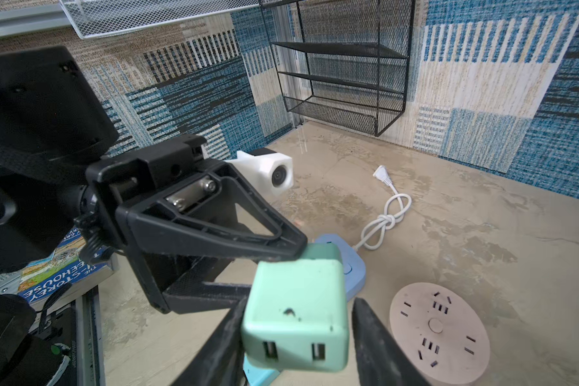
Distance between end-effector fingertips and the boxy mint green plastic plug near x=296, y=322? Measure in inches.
about 0.8 in
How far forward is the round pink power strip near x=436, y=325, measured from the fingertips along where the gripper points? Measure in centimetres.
about 9.9 cm
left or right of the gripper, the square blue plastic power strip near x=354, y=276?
right
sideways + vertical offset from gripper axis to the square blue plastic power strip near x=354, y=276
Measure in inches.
3.0 in to the right, 6.0 in down
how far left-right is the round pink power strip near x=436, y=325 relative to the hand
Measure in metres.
0.156 m to the right
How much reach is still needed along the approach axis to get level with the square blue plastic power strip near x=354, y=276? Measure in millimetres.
about 166 mm
